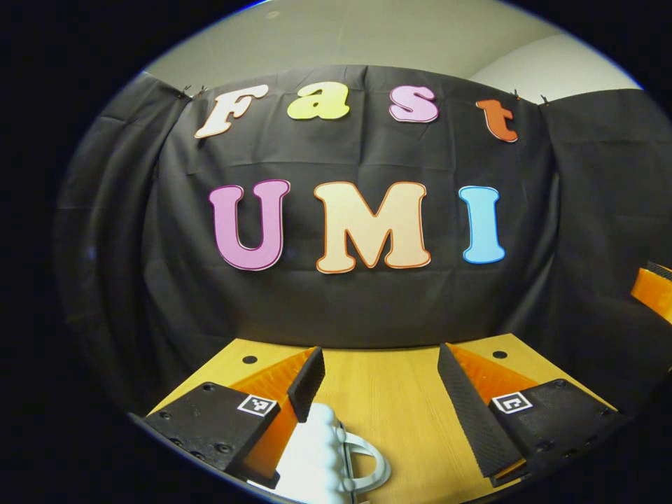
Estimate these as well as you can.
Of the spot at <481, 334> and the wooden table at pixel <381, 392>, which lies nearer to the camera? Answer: The wooden table at pixel <381, 392>.
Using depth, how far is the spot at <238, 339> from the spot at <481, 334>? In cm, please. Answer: 92.7cm.
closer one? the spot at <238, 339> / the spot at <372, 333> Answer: The spot at <372, 333>.
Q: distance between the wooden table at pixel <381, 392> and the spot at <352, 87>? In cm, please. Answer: 107.3cm.
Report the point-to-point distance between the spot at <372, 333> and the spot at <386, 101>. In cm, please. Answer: 89.1cm.
